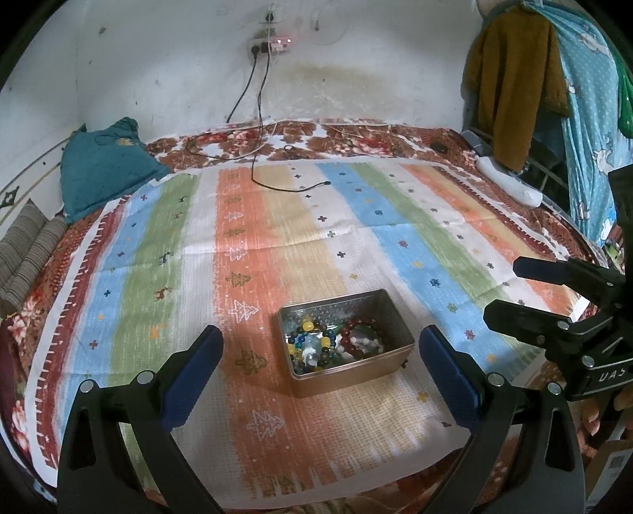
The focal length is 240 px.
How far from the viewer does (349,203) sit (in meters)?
0.593

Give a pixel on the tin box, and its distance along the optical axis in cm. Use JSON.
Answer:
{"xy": [345, 341], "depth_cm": 31.2}

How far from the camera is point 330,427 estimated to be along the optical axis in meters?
0.224

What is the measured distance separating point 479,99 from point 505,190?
0.613 meters

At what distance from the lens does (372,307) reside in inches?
12.72

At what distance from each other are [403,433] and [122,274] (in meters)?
0.525

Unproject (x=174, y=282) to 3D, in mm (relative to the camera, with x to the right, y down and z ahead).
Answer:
(-249, 37, 360)

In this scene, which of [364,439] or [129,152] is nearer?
[364,439]

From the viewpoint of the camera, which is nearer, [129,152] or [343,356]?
[343,356]

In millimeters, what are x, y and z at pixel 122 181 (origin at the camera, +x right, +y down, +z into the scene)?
(-644, -258, 560)

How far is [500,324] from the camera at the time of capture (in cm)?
10.2

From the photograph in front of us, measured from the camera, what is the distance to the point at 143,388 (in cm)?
5.8

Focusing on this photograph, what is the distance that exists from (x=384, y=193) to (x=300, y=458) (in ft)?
2.113

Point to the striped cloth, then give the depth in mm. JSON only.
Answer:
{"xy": [395, 237], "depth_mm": 501}

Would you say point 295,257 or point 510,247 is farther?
point 510,247

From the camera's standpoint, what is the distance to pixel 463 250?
499mm

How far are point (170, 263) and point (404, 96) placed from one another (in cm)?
128.8

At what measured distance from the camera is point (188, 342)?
28.3 cm

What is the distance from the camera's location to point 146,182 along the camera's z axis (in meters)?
0.605
